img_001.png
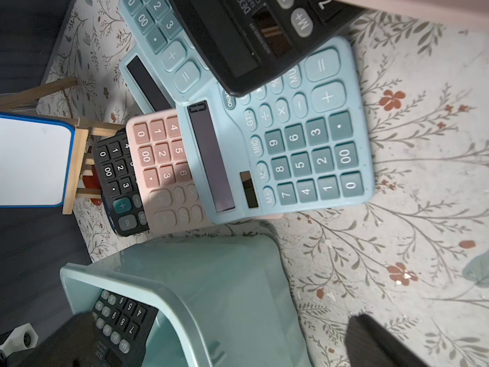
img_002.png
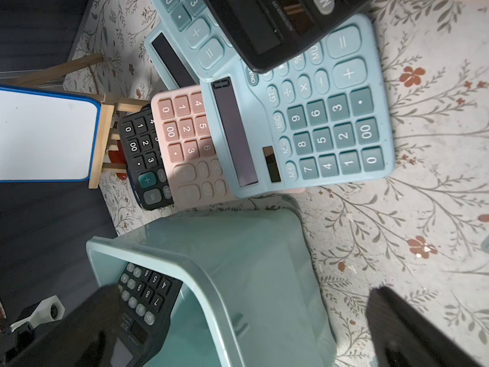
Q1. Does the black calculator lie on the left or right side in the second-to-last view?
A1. Left

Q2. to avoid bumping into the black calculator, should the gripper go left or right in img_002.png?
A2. Right

